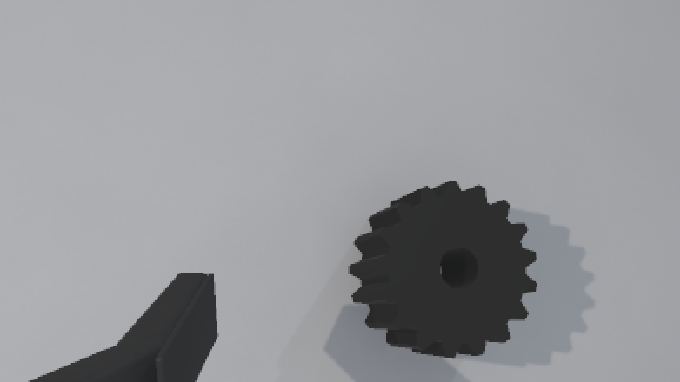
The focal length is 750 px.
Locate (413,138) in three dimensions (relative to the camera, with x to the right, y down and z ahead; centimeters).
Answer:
(1.8, -1.3, 18.6)

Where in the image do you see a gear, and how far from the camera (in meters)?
(468, 266), 0.166 meters

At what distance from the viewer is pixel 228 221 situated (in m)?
0.172

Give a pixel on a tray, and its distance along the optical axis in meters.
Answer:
(338, 84), 0.183 meters

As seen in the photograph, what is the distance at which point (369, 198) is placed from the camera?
181mm

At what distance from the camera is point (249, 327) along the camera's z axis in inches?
6.68

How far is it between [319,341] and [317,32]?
2.91 inches

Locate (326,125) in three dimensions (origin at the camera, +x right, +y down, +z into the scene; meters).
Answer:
(-0.003, -0.016, 0.181)

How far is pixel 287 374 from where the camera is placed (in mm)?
170

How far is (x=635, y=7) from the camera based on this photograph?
0.683ft

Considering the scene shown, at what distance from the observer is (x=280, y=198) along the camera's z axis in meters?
0.176

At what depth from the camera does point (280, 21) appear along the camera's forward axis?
182 mm

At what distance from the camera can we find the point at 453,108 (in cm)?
18.9
